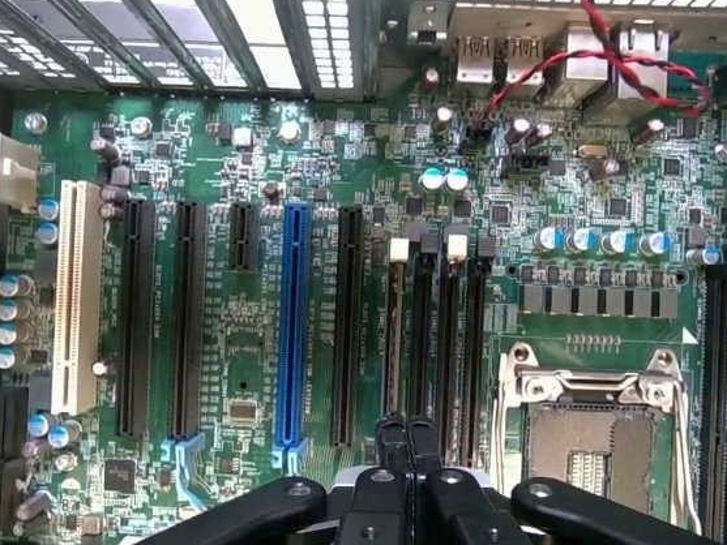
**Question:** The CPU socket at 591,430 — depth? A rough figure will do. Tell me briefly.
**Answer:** Approximately 19 centimetres.

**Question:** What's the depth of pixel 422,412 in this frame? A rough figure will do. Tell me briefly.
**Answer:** Pixel 422,412 sits about 19 centimetres away.

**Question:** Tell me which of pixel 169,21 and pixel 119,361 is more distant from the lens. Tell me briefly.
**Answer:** Looks like pixel 119,361.

